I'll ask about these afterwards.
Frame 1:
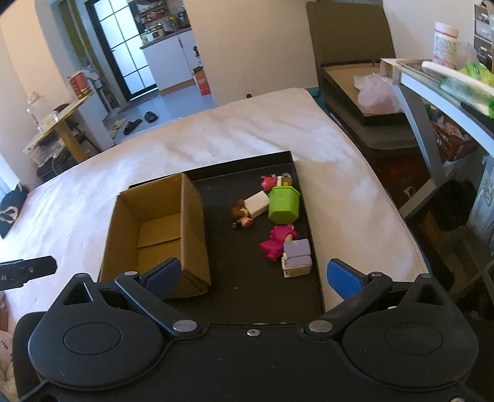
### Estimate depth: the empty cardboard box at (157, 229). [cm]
44.0 cm.

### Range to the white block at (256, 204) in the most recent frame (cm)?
41.7 cm.

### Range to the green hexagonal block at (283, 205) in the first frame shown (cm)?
37.5 cm.

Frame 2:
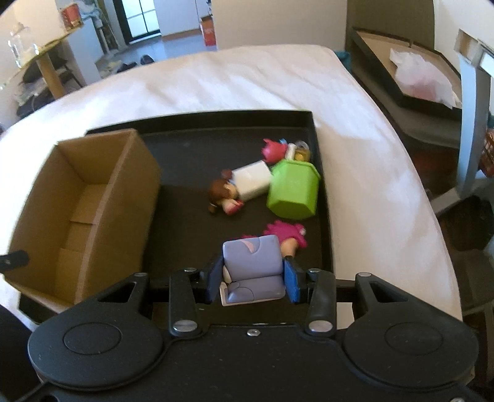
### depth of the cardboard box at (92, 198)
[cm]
28.2 cm.

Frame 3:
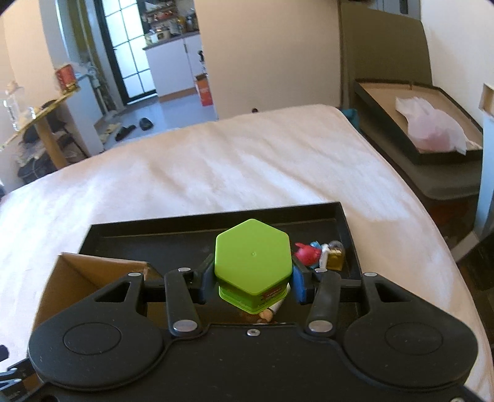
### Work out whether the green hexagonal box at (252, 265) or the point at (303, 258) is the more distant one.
The point at (303, 258).

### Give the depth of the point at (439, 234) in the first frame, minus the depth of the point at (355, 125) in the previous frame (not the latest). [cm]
20.7 cm.

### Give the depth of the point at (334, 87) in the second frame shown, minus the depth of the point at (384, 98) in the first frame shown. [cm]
-10.5 cm.

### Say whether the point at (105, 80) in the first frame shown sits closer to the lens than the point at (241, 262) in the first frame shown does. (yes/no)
No.

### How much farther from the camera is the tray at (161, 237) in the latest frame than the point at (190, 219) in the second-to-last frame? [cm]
6.6 cm.

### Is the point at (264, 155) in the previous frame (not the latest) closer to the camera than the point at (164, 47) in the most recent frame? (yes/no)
Yes.

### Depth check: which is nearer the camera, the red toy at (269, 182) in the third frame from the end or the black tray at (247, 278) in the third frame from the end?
The black tray.

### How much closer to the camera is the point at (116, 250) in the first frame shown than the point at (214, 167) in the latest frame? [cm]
11.8 cm.

